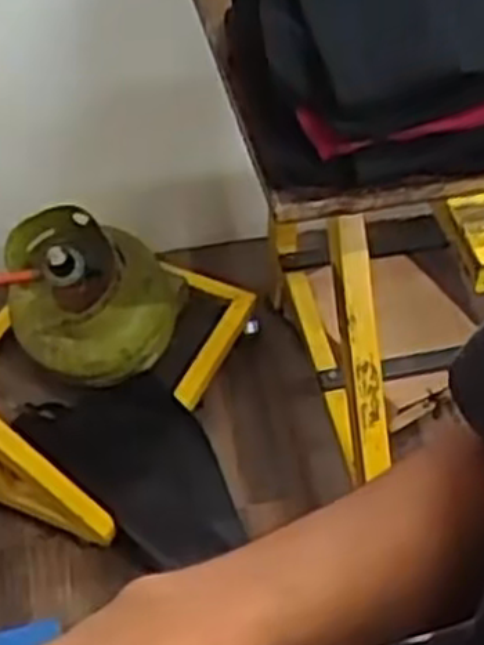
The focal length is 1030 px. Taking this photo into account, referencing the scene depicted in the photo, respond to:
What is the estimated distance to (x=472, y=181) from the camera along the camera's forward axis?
101.0 cm

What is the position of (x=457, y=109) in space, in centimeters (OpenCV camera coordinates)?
(19.9, -19.7, 94.9)

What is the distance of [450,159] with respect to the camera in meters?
0.986

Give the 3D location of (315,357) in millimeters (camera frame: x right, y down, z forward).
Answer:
(133, 62, 1836)

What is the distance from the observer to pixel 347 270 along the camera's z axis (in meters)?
1.406

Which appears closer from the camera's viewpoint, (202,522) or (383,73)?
(383,73)

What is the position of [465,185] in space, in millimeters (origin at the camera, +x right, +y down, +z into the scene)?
(221, -135, 1011)

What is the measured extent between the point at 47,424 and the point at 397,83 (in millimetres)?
965

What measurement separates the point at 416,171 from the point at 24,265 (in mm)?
813

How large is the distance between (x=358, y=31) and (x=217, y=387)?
95.7 cm

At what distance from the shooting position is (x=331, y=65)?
93.8 centimetres

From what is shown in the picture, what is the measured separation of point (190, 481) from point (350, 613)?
130.5 cm

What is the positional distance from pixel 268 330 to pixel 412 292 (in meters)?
0.290

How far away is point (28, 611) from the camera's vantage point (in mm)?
1637

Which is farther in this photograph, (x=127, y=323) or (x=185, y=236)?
(x=185, y=236)

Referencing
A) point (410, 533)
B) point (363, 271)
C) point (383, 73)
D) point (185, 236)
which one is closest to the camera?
point (410, 533)

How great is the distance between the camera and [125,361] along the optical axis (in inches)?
65.25

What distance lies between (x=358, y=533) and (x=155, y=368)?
1.361m

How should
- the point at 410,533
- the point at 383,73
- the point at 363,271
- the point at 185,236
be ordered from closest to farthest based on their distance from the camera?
the point at 410,533
the point at 383,73
the point at 363,271
the point at 185,236

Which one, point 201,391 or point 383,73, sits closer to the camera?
point 383,73

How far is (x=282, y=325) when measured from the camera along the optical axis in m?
1.938

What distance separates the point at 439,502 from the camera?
16.45 inches

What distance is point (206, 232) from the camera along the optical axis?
2.161 metres
